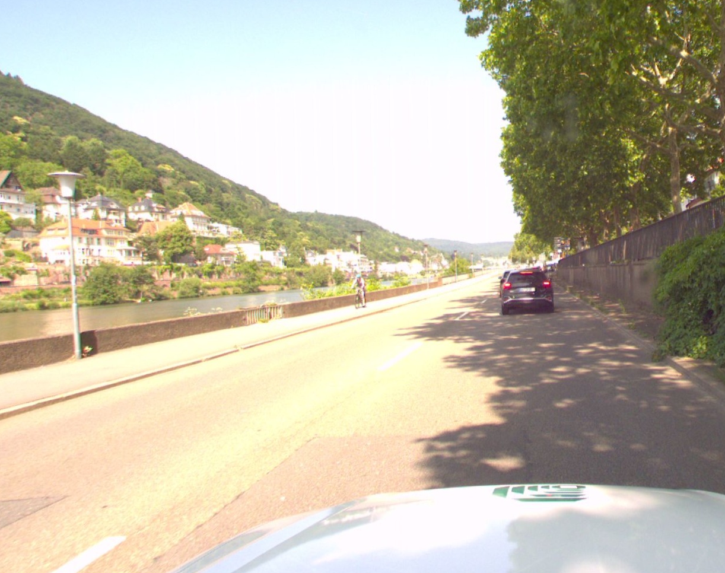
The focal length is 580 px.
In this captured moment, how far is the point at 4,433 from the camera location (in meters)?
8.24

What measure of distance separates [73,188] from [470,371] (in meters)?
10.2

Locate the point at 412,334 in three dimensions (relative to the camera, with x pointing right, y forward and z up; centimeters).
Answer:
(140, 1519, -121)

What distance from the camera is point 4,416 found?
364 inches

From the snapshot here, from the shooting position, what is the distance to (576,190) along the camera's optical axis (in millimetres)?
28837

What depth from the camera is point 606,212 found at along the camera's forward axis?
50867mm

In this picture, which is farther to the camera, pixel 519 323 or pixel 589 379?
pixel 519 323

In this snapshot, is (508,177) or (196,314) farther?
(508,177)

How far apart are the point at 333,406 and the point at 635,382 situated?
148 inches

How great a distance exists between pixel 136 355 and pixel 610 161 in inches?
901

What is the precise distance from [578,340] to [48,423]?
852 cm

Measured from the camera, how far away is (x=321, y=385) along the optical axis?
28.8 feet

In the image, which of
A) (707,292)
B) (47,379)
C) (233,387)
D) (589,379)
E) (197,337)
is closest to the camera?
(589,379)

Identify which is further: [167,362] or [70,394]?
[167,362]

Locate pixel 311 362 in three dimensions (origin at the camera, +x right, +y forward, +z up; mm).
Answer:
(-784, 11353, -1376)

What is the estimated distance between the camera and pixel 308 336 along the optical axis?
17.7 m

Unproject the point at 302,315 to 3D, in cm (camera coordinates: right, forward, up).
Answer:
(-222, 2661, -120)

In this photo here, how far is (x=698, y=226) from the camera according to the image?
1018 centimetres

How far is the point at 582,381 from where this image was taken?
7.25 metres

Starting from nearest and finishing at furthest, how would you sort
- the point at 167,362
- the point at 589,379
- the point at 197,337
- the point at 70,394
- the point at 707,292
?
the point at 589,379
the point at 707,292
the point at 70,394
the point at 167,362
the point at 197,337

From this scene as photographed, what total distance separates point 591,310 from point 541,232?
5298 centimetres

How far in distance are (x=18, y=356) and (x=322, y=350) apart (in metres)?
5.53

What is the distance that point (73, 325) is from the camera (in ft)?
47.8
